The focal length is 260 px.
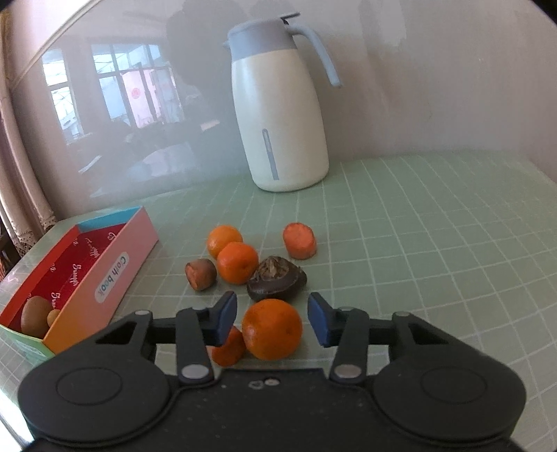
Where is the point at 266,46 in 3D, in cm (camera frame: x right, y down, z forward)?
(-0.9, -24.7, 27.0)

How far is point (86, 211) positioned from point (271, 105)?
634mm

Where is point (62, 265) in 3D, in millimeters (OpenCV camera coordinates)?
(-328, 44, 305)

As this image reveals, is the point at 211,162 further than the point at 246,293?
Yes

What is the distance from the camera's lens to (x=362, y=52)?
0.34 metres

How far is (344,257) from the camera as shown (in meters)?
0.24

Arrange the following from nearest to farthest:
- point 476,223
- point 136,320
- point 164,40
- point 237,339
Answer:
point 136,320, point 237,339, point 476,223, point 164,40

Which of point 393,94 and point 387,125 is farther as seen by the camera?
point 387,125

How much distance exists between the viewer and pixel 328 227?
283 millimetres

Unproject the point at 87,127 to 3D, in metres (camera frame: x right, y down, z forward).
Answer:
(-0.457, -0.269, 0.475)

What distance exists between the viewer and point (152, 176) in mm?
530

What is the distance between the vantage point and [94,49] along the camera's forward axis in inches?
14.20

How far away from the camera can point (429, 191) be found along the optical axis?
11.66 inches

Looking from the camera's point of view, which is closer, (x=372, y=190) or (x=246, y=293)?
(x=246, y=293)

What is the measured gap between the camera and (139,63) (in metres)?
0.39

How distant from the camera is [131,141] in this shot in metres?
0.49

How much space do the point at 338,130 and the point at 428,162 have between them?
0.17 metres

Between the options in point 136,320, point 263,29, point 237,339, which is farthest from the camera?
point 263,29

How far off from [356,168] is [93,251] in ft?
1.52

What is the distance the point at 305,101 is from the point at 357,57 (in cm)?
15.8

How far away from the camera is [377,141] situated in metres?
0.42

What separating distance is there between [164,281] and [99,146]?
468mm

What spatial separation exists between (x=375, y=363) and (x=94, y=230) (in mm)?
423
